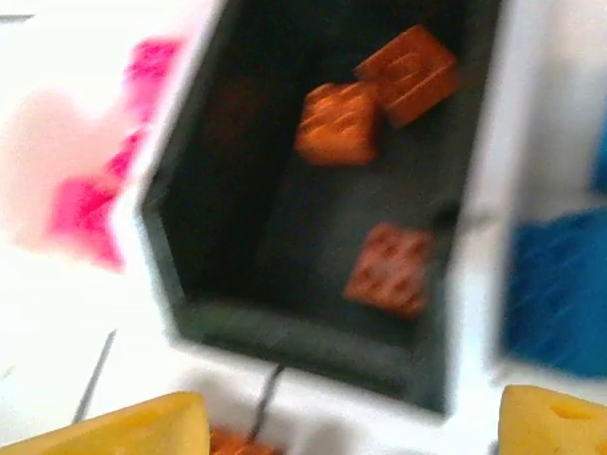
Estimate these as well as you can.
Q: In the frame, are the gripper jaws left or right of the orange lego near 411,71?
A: left
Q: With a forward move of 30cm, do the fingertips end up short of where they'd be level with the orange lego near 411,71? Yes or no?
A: no
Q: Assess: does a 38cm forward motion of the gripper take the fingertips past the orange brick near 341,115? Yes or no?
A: yes
